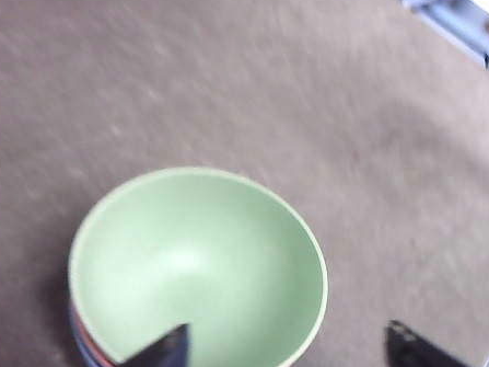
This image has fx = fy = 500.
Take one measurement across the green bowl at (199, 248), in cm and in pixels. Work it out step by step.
True size ~ 15.2 cm
Opposite edges: (79, 228), (318, 326)
Apparent size = sqrt((318 - 79)**2 + (326 - 228)**2) = 258 px
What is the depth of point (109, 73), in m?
0.550
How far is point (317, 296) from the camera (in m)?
0.320
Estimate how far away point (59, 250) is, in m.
0.400
